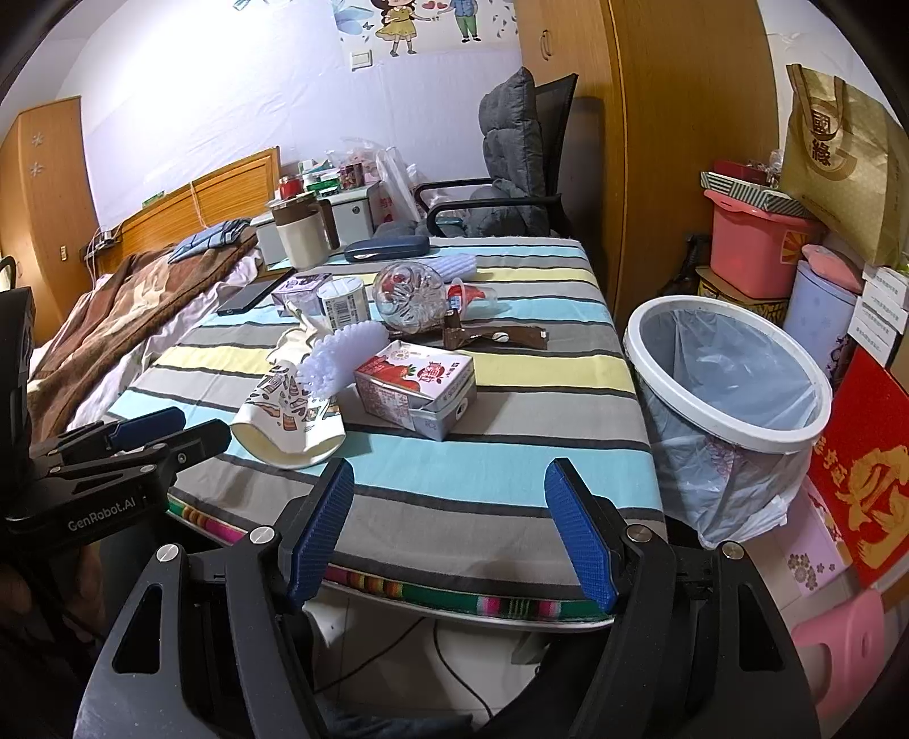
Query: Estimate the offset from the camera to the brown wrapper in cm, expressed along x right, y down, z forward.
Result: (4.3, -3.2, 29.7)
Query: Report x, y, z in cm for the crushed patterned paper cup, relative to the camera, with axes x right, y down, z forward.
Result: (-10.7, 2.8, 21.8)
